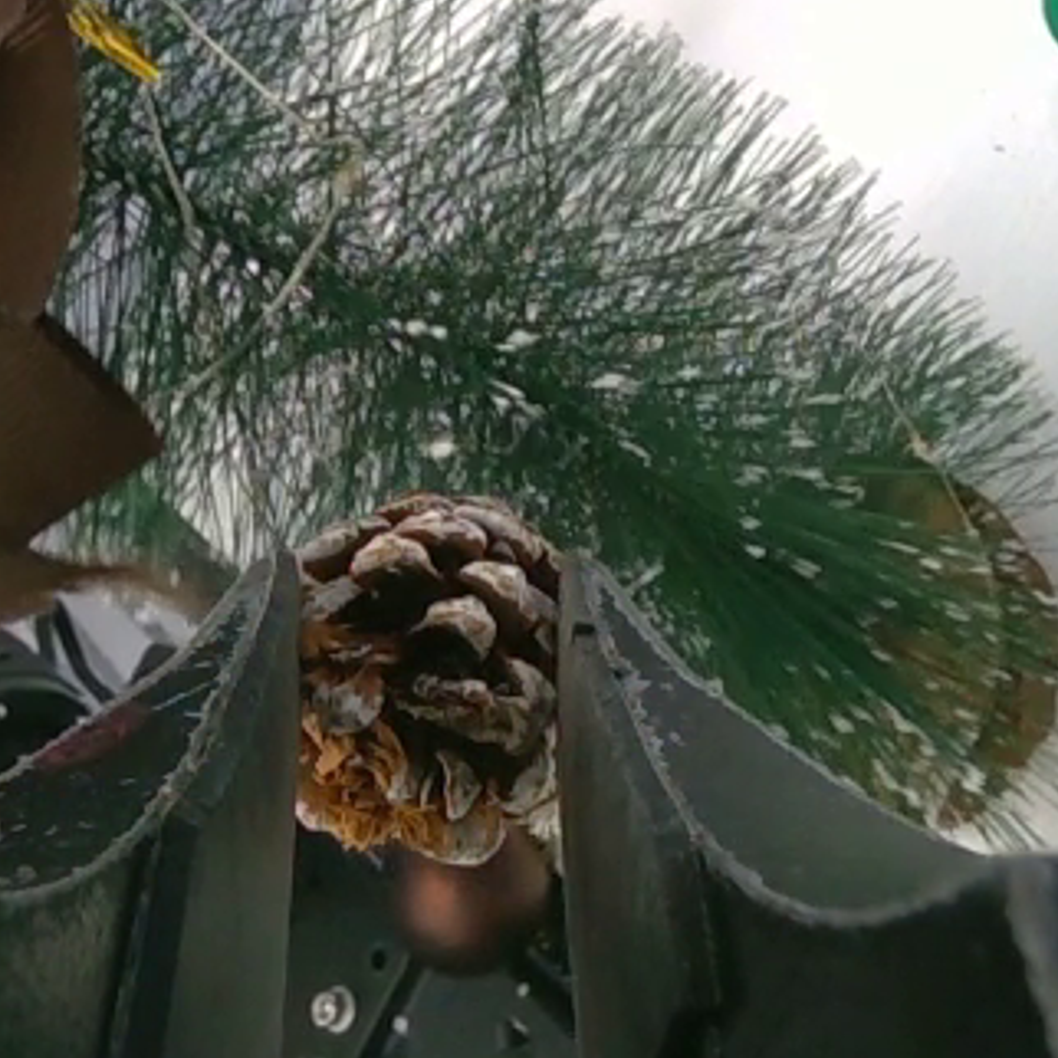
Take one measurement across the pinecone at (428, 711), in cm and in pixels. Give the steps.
Physical size ≈ 4.1 cm
Edge pixels: (428, 494), (428, 855)
Size in the image = 855 − 494 = 361 px
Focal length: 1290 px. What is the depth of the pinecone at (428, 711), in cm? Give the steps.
Distance = focal length × physical size / size in the image = 1290 × 4.1 / 361 = 14.7 cm
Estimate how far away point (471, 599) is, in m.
0.142
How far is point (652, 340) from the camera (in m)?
0.196
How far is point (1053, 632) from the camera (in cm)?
28.3
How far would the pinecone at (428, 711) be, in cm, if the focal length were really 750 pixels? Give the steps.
Distance = focal length × physical size / size in the image = 750 × 4.1 / 361 = 8.5 cm
